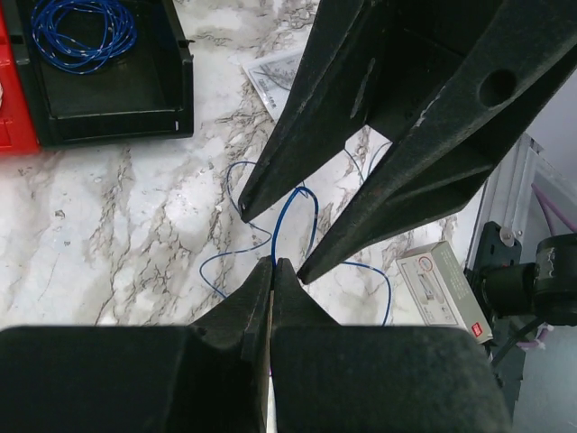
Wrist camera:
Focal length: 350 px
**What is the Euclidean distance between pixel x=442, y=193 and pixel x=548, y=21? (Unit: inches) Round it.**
3 inches

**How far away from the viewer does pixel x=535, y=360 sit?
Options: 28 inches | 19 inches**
19 inches

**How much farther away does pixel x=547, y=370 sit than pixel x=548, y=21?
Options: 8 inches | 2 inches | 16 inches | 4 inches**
16 inches

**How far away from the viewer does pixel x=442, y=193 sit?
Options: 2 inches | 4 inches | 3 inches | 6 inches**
6 inches

